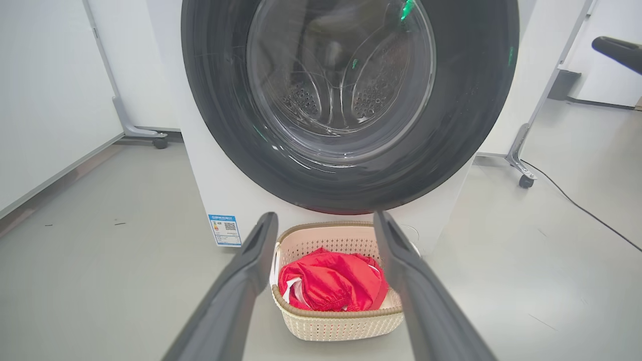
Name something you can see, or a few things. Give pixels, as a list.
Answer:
- perforated drum (346,95)

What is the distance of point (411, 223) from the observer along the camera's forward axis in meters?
0.544

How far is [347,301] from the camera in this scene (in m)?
0.482

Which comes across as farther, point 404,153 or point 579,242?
point 579,242

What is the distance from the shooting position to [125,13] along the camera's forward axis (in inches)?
29.46

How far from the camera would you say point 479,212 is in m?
0.822

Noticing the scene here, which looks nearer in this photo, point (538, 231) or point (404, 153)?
point (404, 153)

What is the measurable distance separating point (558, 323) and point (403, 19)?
719 millimetres

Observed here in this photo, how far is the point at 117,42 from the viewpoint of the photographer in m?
0.802

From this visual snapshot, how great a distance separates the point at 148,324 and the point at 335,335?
36.5cm

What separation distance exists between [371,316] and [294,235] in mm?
221

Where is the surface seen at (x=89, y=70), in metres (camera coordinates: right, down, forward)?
(-0.795, -0.414, 0.780)

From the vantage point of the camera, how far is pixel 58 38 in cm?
66.1

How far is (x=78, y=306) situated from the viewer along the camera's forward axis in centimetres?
44.6

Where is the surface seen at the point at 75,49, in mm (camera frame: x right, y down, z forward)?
(-786, -454, 718)

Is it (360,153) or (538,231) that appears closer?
(360,153)

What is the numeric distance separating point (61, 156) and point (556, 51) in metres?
1.687

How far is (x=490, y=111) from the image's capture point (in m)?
0.335
